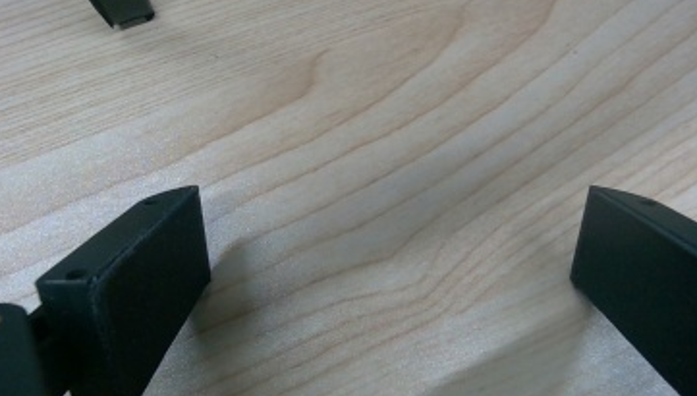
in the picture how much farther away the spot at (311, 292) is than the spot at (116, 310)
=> approximately 3.4 cm
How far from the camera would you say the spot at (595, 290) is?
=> approximately 8.6 cm
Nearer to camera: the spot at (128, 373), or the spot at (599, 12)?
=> the spot at (128, 373)
